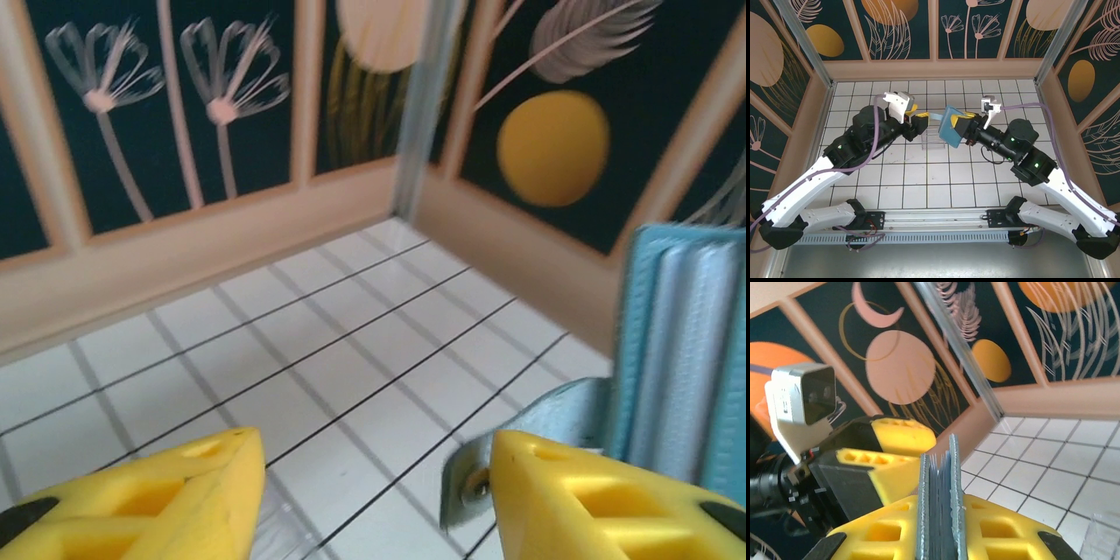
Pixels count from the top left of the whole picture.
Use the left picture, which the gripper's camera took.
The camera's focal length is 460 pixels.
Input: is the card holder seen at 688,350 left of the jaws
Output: no
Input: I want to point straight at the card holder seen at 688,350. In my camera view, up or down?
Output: up
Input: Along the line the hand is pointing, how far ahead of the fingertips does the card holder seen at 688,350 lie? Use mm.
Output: around 20 mm
